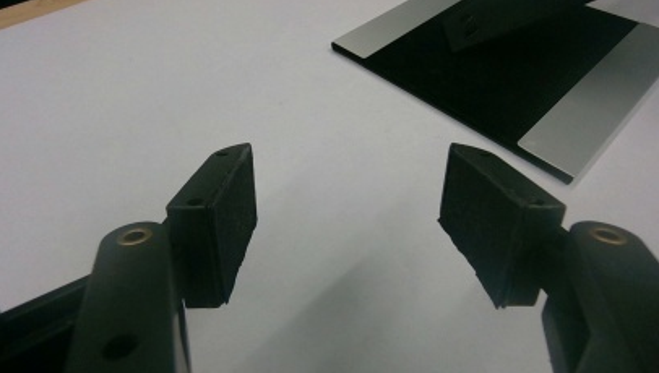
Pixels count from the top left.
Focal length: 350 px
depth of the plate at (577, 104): 196 mm.
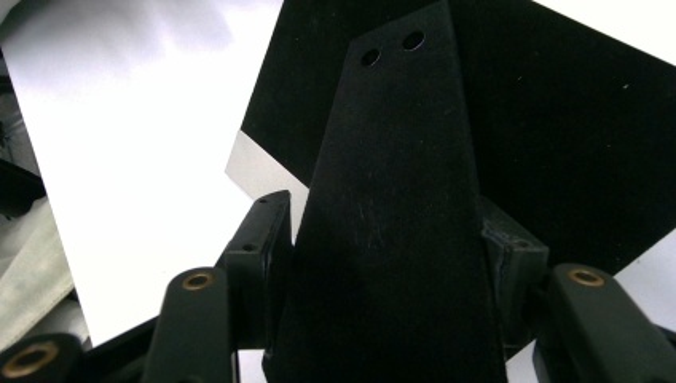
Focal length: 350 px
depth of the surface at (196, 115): 207 mm.
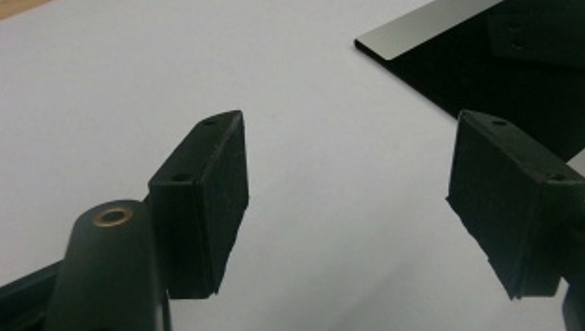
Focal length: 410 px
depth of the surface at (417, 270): 150 mm.
